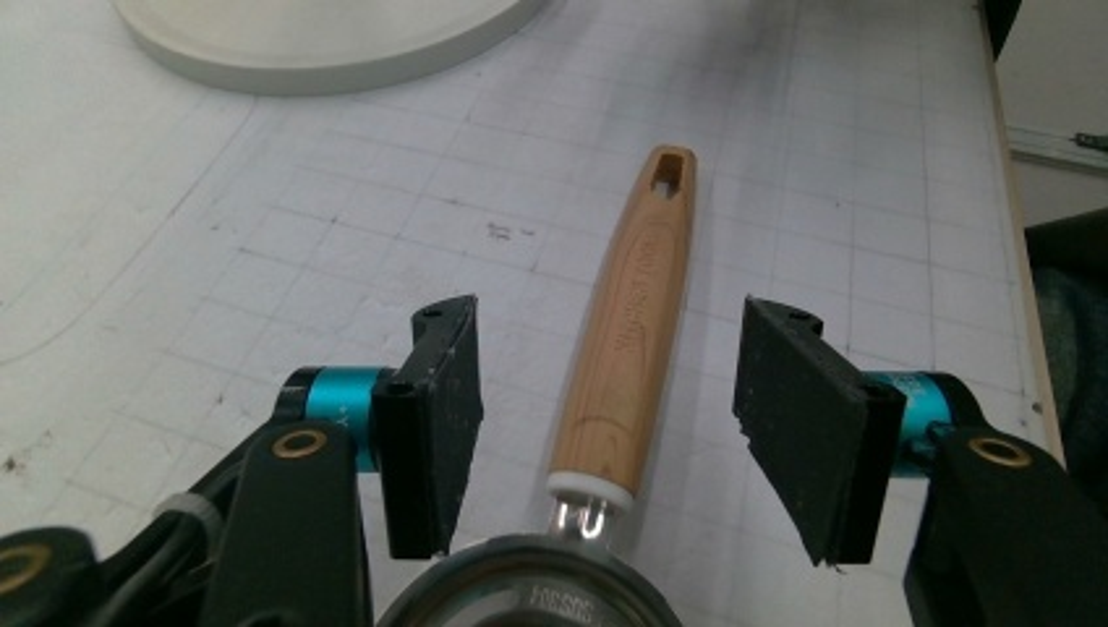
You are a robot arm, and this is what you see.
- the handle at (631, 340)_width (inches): 0.9
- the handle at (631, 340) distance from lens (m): 0.145
